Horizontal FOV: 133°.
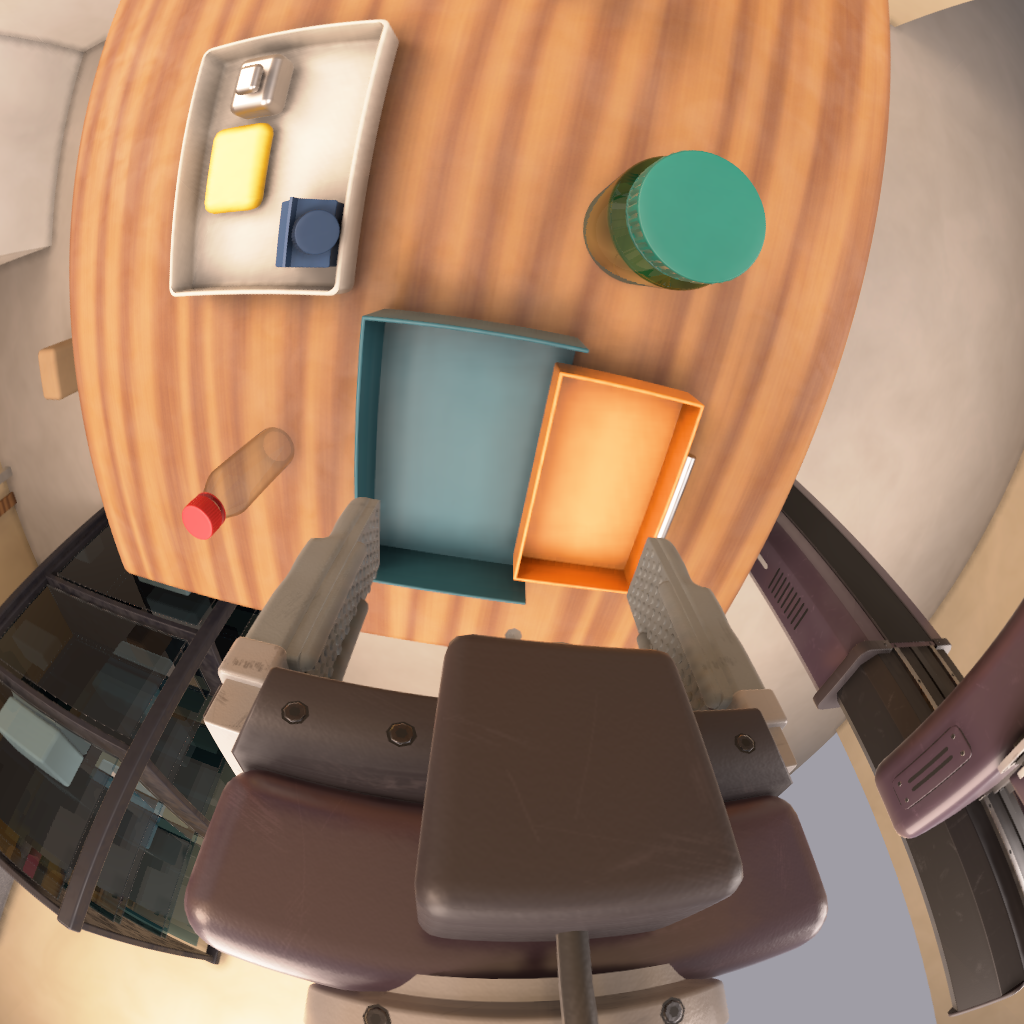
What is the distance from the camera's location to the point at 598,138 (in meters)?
0.234

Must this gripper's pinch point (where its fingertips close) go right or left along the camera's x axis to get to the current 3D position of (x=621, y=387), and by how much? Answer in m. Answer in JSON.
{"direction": "right", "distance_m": 0.075}

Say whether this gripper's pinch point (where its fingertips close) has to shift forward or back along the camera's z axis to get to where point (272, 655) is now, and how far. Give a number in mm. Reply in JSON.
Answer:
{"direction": "back", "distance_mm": 80}

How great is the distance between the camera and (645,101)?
0.215 metres

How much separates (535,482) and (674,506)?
11.8 centimetres

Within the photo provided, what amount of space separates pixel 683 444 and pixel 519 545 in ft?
0.509

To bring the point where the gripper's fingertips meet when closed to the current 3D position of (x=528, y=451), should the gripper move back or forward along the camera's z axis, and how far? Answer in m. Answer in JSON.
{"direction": "forward", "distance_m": 0.204}

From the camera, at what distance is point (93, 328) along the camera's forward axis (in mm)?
283

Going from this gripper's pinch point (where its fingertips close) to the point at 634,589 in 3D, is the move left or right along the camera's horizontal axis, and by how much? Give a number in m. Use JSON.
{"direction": "right", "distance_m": 0.046}

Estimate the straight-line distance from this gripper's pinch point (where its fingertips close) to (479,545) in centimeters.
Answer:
25.5

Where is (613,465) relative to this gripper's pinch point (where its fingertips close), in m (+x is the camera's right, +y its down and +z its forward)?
(0.083, -0.052, 0.196)

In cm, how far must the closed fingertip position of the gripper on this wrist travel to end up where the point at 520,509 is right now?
23.3

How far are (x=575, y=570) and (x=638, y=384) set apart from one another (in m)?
0.177

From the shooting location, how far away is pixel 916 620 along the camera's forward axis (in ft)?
1.389

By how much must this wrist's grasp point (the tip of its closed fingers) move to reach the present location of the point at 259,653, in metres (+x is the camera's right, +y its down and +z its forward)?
(-0.052, 0.015, -0.080)

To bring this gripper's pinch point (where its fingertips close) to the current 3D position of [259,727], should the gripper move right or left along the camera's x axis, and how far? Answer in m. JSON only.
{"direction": "left", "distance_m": 0.039}

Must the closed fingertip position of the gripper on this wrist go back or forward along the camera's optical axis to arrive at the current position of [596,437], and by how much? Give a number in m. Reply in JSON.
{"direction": "forward", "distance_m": 0.183}

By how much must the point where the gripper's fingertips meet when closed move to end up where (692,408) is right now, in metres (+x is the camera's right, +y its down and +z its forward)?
(0.136, -0.092, 0.151)

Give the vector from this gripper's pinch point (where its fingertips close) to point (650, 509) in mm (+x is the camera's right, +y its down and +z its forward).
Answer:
(119, -16, 210)

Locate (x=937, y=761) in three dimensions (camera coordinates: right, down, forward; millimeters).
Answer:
(304, 178, 172)
